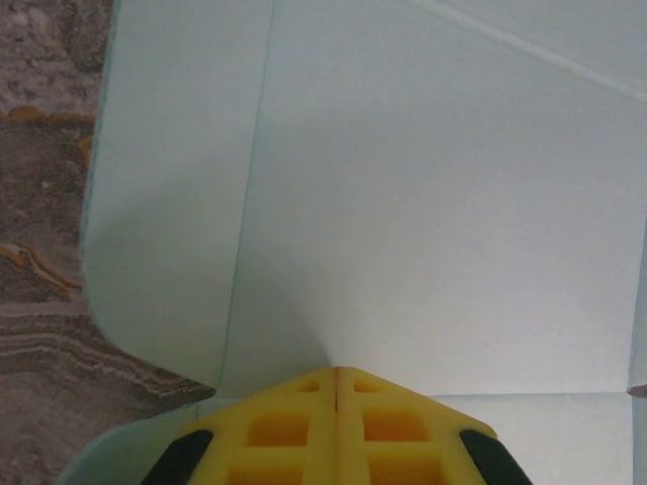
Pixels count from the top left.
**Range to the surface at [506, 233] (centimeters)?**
11.6 centimeters

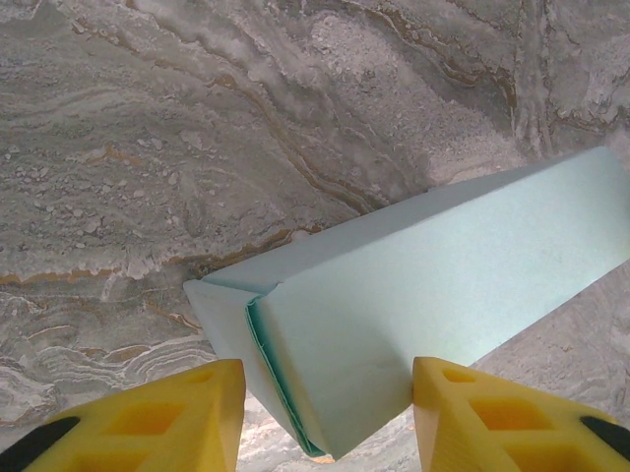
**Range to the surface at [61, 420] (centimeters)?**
6.4 centimeters

